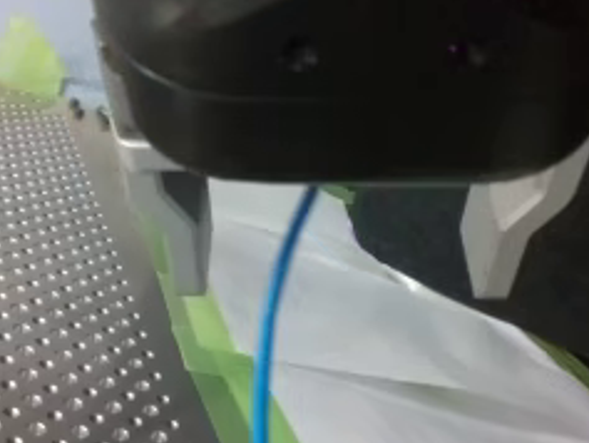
Looking at this photo, what's the depth of pixel 227,314?
(A) 52.5 centimeters
(B) 29.8 centimeters
(C) 92.6 centimeters
(A)
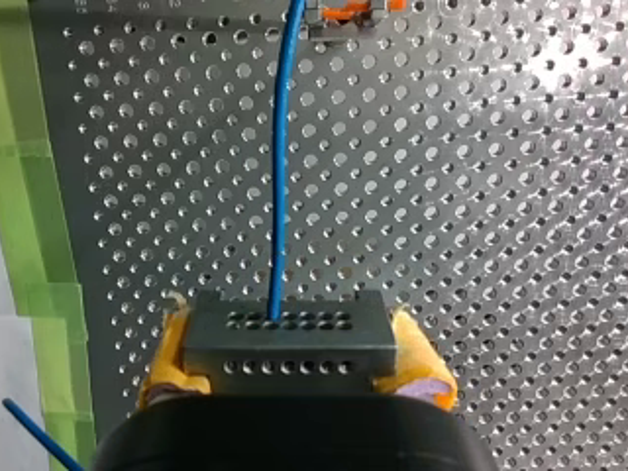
Looking at this photo, what's the depth of pixel 220,232?
(A) 19.1 centimeters
(B) 41.0 centimeters
(C) 60.1 centimeters
(D) 28.0 centimeters
(B)
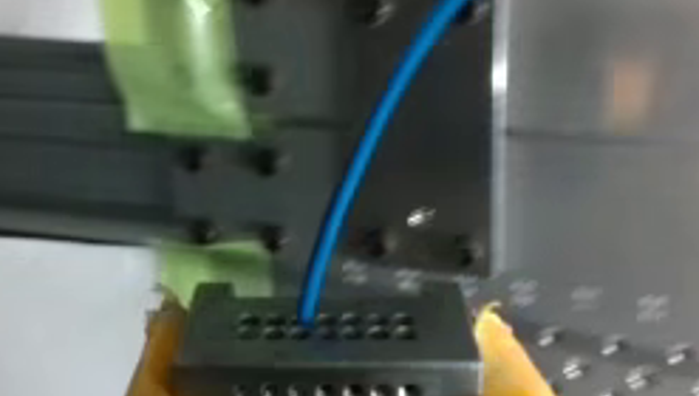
Looking at this photo, what's the depth of pixel 434,154?
(A) 92.5 centimeters
(B) 28.2 centimeters
(C) 167.5 centimeters
(D) 51.1 centimeters
(B)
